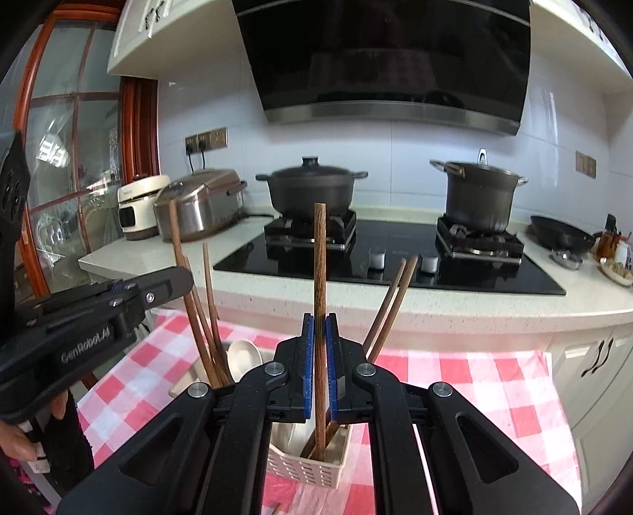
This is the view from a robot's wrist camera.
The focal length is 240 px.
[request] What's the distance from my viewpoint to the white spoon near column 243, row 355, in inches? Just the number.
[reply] 8.1
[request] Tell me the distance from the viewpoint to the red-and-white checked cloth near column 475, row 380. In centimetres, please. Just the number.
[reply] 30.2
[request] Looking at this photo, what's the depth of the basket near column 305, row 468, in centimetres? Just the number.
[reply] 15.8
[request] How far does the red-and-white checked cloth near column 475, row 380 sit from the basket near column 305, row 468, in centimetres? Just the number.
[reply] 30.4
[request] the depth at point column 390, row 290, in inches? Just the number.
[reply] 7.4
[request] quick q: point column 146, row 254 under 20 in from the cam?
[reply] No.
